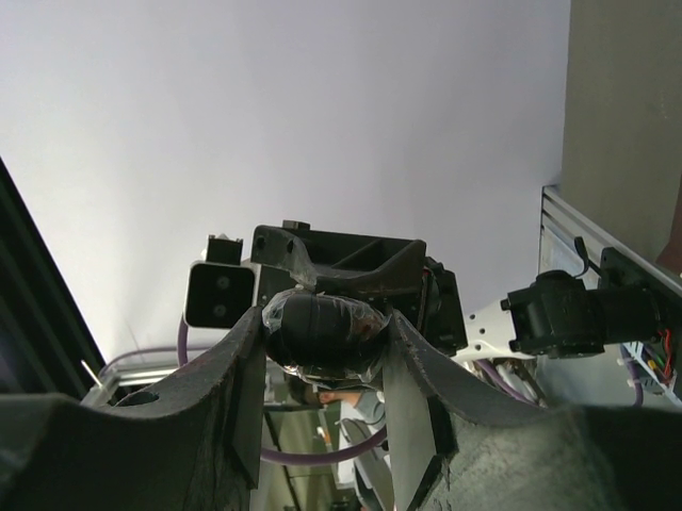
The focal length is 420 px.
Determine whether point (20,333) or point (651,184) is closer to the camera.
[A] point (20,333) [B] point (651,184)
=> [B]
Determine whether point (477,102) or point (602,180) is closer to the camera.
[A] point (602,180) [B] point (477,102)
=> [A]
Determine whether point (64,421) or point (51,357) is closer to the camera.
[A] point (64,421) [B] point (51,357)
=> [A]
Depth to point (50,276), please.
[A] 405.8 cm [B] 1606.1 cm [C] 204.0 cm [D] 807.3 cm
=> [C]
I'm wondering how far point (51,357) is from point (64,421).
[A] 262.4 cm [B] 427.1 cm
=> [A]
